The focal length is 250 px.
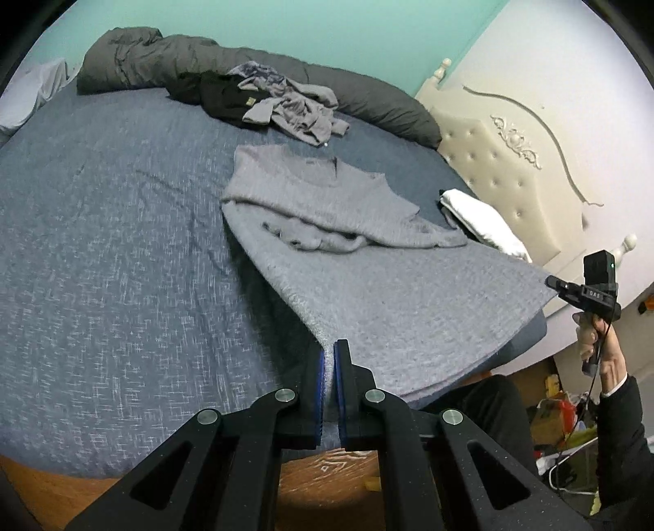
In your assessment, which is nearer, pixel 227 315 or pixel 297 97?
pixel 227 315

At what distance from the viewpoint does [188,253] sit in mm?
350

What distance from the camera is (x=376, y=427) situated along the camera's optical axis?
6.5 cm

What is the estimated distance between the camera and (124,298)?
26.1 centimetres

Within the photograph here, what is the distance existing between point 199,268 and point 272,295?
0.12 meters

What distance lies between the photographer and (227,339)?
12.06 inches

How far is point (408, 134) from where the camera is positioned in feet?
3.52

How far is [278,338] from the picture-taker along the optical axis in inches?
13.33

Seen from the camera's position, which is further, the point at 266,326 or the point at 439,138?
the point at 439,138

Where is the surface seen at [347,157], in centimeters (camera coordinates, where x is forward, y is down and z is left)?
(74.5, -38.9, -6.4)

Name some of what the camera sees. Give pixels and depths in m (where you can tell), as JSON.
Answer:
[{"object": "headboard", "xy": [511, 163], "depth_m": 0.824}, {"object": "grey sweater", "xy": [368, 286]}, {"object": "dark duvet roll", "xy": [164, 57]}, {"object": "blue bedspread", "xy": [102, 266]}]

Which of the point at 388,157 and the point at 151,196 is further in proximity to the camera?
the point at 388,157

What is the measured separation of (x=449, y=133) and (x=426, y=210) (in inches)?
28.91

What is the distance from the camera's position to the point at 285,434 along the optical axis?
0.06 metres

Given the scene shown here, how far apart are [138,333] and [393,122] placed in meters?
1.25

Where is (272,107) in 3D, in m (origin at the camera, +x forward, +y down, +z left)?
(0.603, -0.499, 0.162)

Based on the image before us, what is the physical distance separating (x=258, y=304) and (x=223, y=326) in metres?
0.06

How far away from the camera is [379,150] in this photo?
2.945ft
